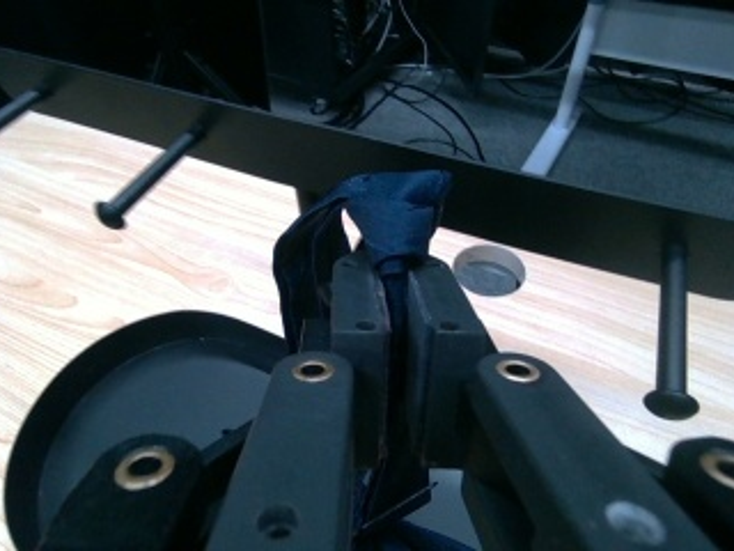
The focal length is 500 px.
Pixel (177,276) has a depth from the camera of 14 inches.
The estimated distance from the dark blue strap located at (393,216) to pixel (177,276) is 12 inches.
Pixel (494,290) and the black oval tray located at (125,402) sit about 10 inches from each other.
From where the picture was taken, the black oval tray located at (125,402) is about 12 inches away.
